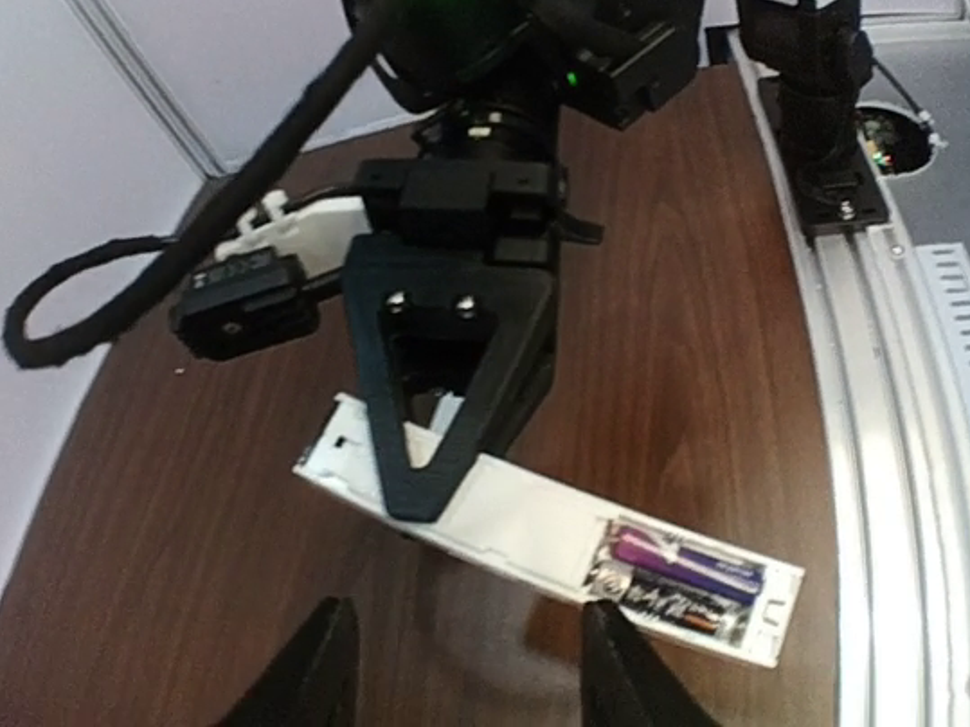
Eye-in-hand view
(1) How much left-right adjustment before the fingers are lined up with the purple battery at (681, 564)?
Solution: right: 0.057 meters
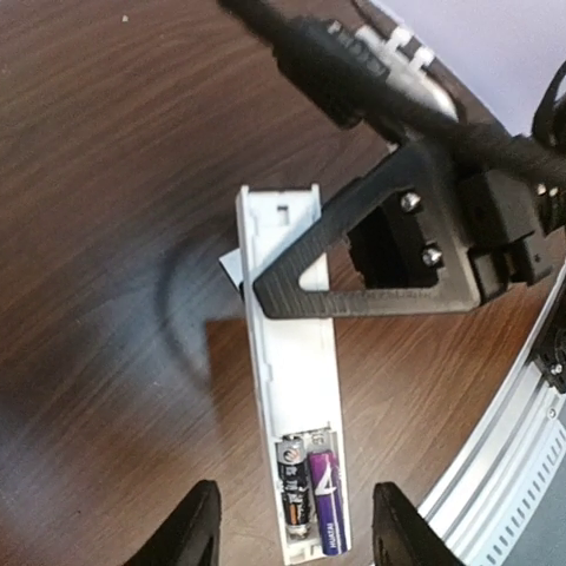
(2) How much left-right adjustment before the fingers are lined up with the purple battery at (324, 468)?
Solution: right: 0.011 meters
